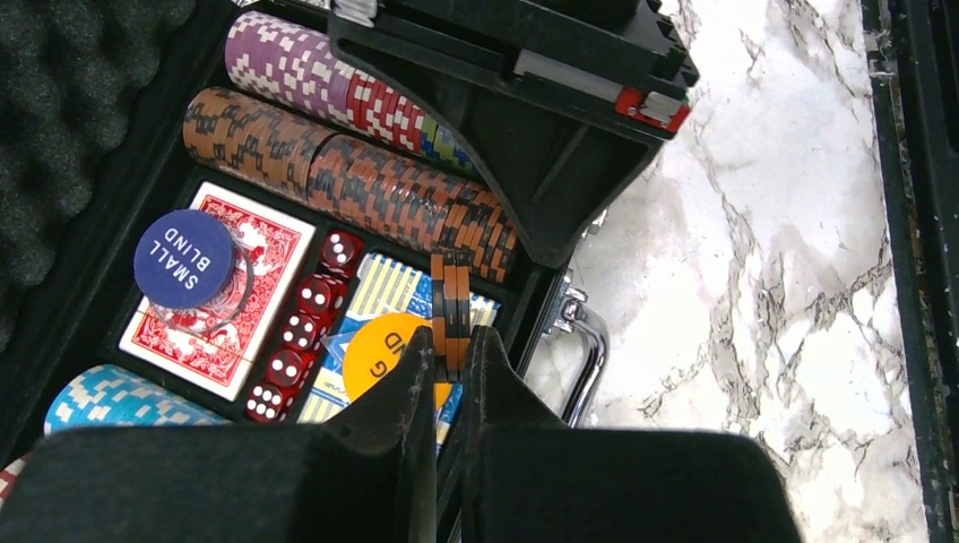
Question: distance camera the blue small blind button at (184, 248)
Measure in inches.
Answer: 9.0

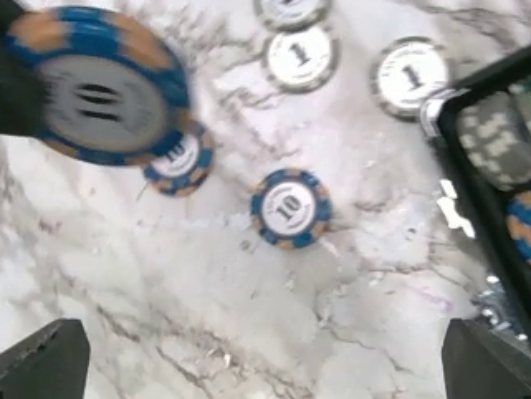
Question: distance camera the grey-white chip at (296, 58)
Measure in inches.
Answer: 14.5

